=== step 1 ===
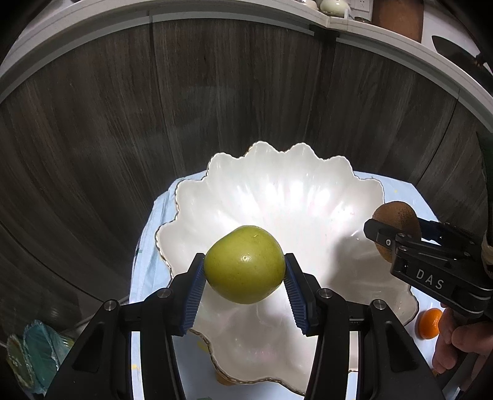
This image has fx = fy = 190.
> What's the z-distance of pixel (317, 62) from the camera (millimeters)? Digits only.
378
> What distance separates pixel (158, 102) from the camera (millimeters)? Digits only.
247
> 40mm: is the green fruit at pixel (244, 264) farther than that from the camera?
Yep
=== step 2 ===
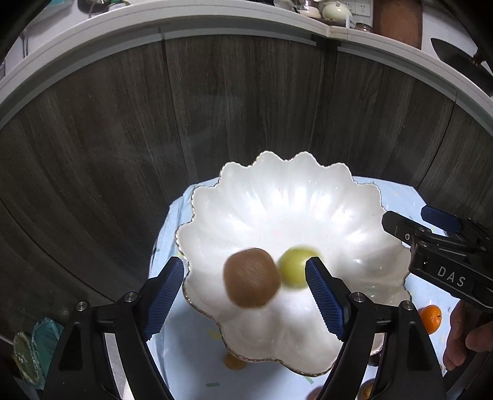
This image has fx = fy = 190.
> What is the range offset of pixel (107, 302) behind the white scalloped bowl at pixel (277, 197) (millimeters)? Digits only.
161
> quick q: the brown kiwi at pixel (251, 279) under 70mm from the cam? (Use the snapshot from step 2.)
Nope
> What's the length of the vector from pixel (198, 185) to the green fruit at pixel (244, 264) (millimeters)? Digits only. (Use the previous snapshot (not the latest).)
136
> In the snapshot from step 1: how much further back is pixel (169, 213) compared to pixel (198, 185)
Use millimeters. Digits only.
42
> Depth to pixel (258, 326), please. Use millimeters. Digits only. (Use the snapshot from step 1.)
156
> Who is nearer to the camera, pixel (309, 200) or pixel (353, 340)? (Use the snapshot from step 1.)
pixel (353, 340)
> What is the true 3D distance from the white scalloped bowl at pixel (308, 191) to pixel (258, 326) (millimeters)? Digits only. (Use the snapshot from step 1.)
191
